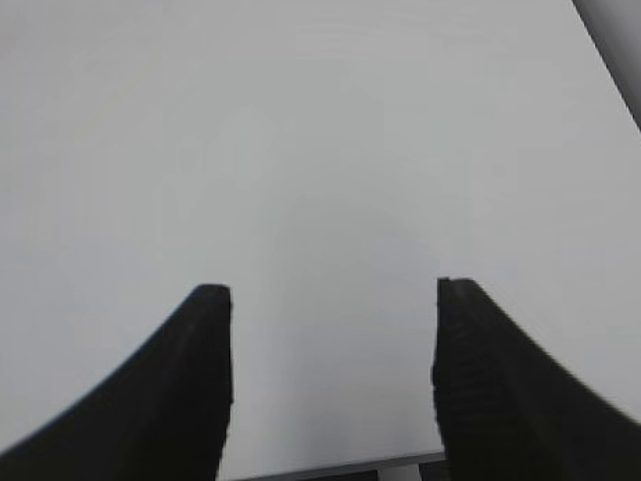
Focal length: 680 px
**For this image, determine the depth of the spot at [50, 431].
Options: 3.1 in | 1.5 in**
3.1 in

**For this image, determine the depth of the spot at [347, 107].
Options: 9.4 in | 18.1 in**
18.1 in

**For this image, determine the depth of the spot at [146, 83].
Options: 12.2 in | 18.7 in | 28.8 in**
18.7 in

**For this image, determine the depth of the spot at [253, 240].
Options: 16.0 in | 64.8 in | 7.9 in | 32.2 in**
16.0 in

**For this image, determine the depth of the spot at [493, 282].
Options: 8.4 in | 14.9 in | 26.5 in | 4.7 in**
14.9 in

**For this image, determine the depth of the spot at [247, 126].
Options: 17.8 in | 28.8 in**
17.8 in

